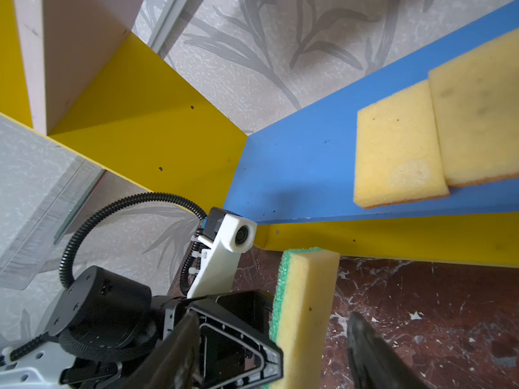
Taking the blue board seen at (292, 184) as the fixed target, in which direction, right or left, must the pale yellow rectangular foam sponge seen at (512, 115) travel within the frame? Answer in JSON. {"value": "left"}
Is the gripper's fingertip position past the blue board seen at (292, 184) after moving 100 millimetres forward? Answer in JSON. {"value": false}
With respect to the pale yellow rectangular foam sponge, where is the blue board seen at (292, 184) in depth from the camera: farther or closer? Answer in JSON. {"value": "farther"}
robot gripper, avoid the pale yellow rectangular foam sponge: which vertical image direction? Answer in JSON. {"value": "down"}
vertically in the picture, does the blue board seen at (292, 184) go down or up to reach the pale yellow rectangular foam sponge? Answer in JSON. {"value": "up"}
